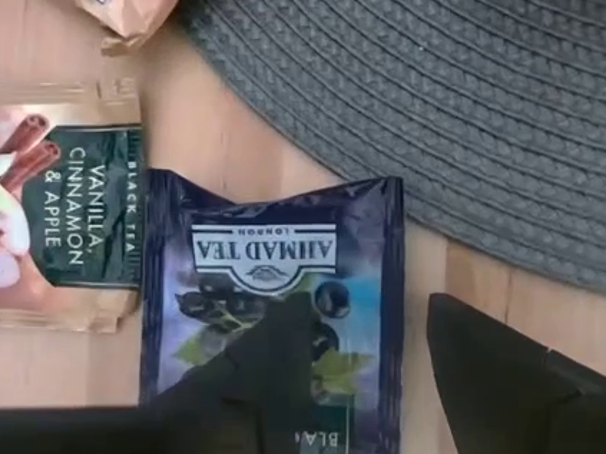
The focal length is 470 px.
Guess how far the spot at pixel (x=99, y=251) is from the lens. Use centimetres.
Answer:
12.4 cm
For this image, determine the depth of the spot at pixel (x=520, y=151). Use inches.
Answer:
4.1 in
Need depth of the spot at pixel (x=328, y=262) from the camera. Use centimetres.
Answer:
10.5 cm
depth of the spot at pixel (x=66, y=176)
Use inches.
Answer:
5.0 in
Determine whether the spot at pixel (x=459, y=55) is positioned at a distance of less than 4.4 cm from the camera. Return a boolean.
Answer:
false
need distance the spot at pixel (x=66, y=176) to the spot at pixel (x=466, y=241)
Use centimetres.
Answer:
10.4 cm
